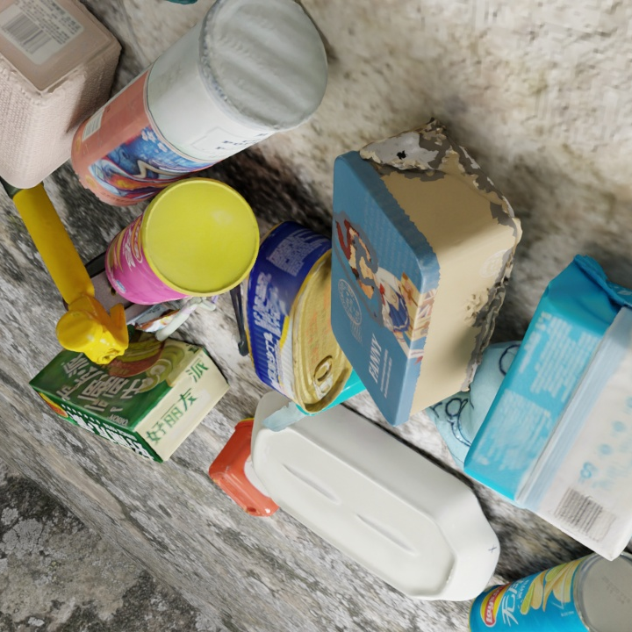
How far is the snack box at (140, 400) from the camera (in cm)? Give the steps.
Edges: (30, 385), (228, 385)
Physical span across the view ≈ 22.1 cm
Apparent span = 228 − 30 = 198 px
Focal length ≈ 810 px
Depth = focal length × physical span / apparent span = 810 × 22.1 / 198 = 90.4 cm
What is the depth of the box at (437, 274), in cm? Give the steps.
Edges: (427, 124), (425, 408)
Physical span across the view ≈ 15.7 cm
Apparent span = √((427 − 425)² + (408 − 124)²) = 284 px
Depth = focal length × physical span / apparent span = 810 × 15.7 / 284 = 44.8 cm
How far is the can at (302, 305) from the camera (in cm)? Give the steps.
Edges: (280, 223), (313, 413)
Physical span across the view ≈ 13.3 cm
Apparent span = √((313 − 280)² + (413 − 223)²) = 193 px
Depth = focal length × physical span / apparent span = 810 × 13.3 / 193 = 55.8 cm
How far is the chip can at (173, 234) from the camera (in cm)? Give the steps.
Edges: (109, 245), (259, 245)
Physical span across the view ≈ 10.8 cm
Apparent span = 259 − 109 = 150 px
Depth = focal length × physical span / apparent span = 810 × 10.8 / 150 = 58.3 cm
